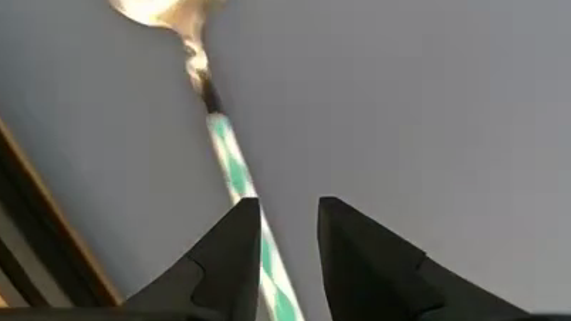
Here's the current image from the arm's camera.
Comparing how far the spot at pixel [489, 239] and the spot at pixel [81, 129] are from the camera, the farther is the spot at pixel [489, 239].
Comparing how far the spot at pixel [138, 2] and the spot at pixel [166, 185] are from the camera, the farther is the spot at pixel [166, 185].
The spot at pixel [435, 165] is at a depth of 0.149 m.
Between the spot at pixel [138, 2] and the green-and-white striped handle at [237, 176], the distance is 0.060 m.
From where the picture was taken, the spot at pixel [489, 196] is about 0.156 m away.
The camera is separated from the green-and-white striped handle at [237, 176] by 0.145 m.
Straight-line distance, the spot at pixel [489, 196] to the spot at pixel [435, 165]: 0.022 m.
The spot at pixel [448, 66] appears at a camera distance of 0.137 m.
